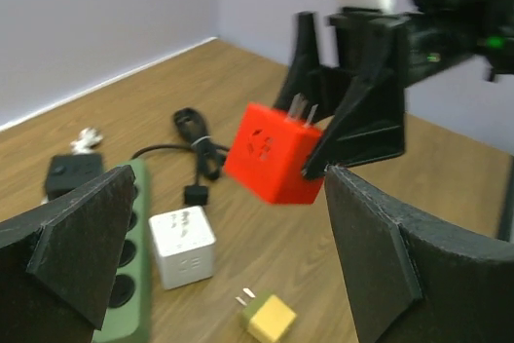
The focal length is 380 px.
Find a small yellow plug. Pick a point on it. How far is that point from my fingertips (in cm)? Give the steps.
Where the fingertips would meet: at (229, 172), depth ≈ 14.9 cm
Small yellow plug: at (268, 318), depth ≈ 38.1 cm
Forward = object depth - fingertip depth = 38.1 - 14.9 = 23.2 cm
Right of the fingertips ≈ 3.0 cm
Down from the fingertips ≈ 17.1 cm
Straight-line distance = √(forward² + right² + down²) = √(23.2² + 3.0² + 17.1²) = 29.0 cm
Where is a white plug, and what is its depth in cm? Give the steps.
Pixel: (181, 233)
Edges: (176, 211), (193, 282)
Size in pixels = √((193 - 176)² + (282 - 211)²) = 73 px
Physical size ≈ 8.1 cm
Depth = focal length · physical size / size in pixels = 380 · 8.1 / 73 = 42.2 cm
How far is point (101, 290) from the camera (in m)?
0.115
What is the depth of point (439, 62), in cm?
31.3
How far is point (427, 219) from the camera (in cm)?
8.9
